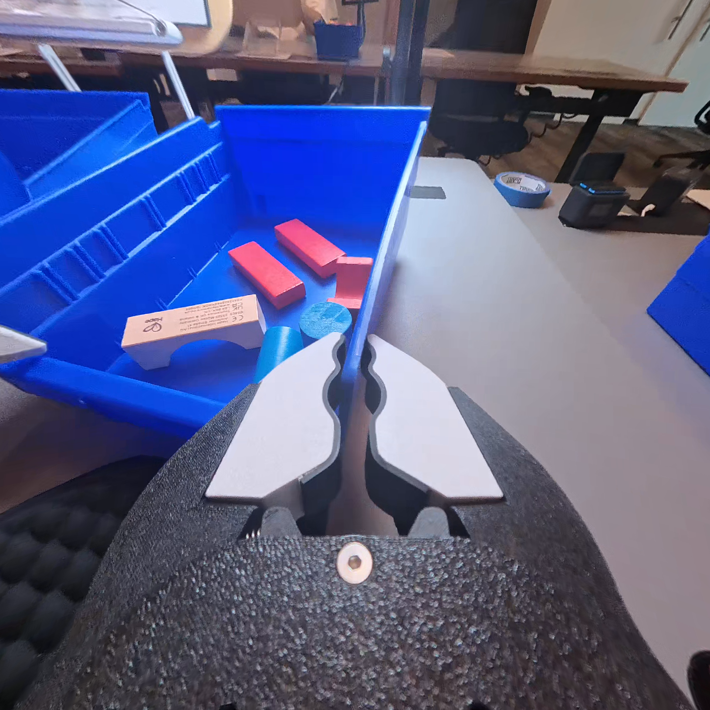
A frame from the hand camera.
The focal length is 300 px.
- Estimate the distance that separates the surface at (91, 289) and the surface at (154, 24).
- approx 35.5 cm
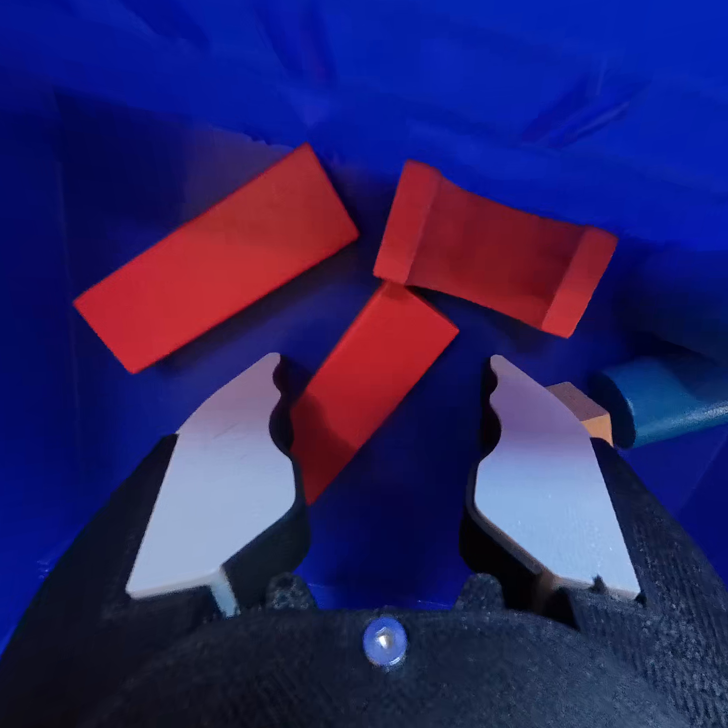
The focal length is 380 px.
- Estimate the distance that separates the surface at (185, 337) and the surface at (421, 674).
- approx 11.8 cm
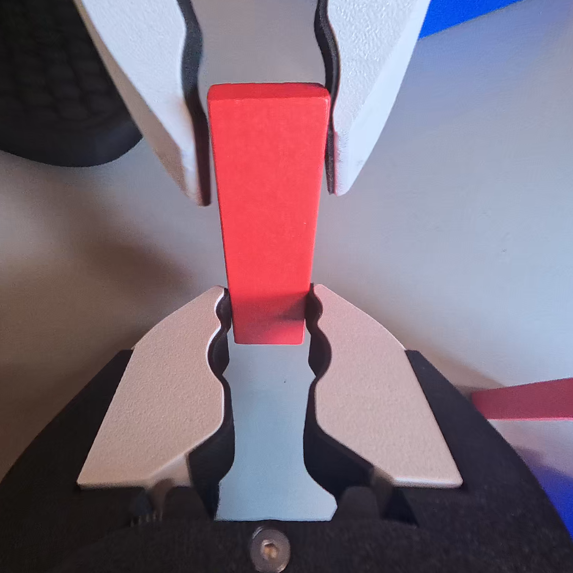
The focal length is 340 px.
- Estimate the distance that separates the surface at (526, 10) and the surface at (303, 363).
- approx 37.5 cm
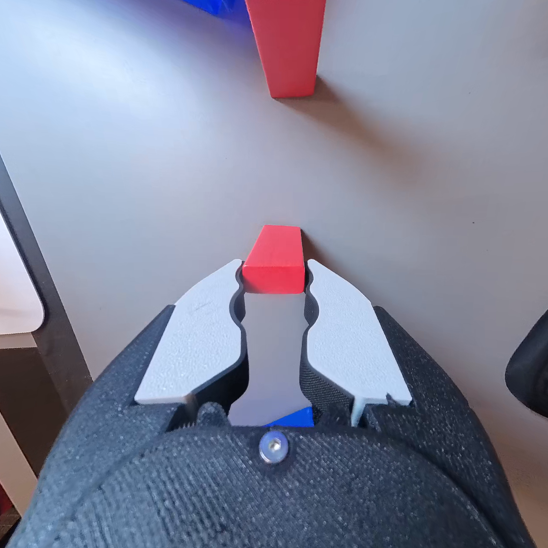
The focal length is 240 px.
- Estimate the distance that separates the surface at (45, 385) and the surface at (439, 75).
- approx 45.6 cm
